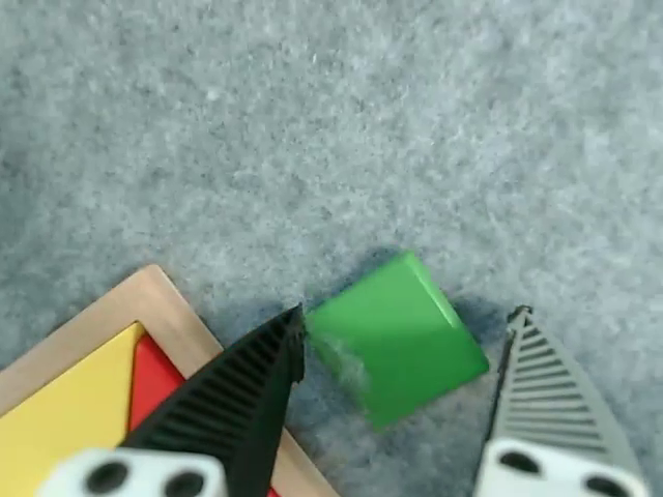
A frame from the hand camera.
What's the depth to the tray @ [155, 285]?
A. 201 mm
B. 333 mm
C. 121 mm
C
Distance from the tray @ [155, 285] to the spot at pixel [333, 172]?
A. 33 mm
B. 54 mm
B
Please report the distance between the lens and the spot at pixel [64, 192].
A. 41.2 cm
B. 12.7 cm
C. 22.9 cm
B
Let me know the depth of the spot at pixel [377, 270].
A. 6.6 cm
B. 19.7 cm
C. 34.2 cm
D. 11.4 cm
D
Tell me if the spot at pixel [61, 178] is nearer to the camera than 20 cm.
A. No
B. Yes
B
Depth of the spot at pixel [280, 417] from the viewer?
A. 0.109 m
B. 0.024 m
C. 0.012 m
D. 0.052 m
A
